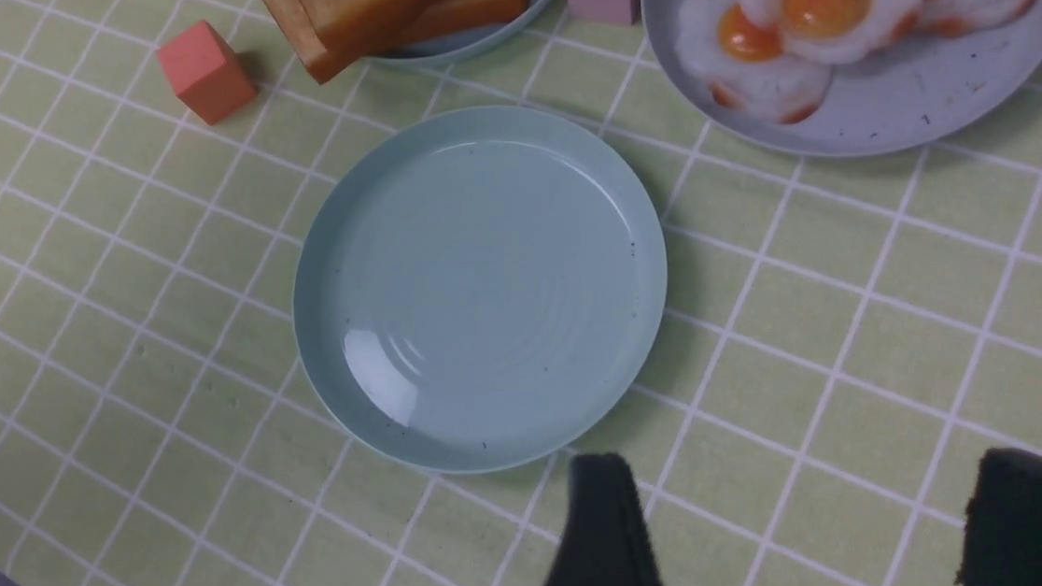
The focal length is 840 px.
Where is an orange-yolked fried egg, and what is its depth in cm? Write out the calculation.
Pixel: (762, 79)
Endpoints: (683, 1), (807, 116)
Apparent span = sqrt((807 - 683)^2 + (116 - 1)^2) = 169 px
Real span: about 8.9 cm
Distance from the camera = focal length * real span / apparent span = 840 * 8.9 / 169 = 44.2 cm
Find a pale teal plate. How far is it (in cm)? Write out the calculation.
Pixel: (484, 273)
Endpoints: (344, 426), (616, 153)
Apparent span = sqrt((616 - 344)^2 + (426 - 153)^2) = 385 px
Real span: about 18.5 cm
Distance from the camera = focal length * real span / apparent span = 840 * 18.5 / 385 = 40.4 cm
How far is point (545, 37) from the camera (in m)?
0.459
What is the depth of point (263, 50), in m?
0.507
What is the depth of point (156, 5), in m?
0.540
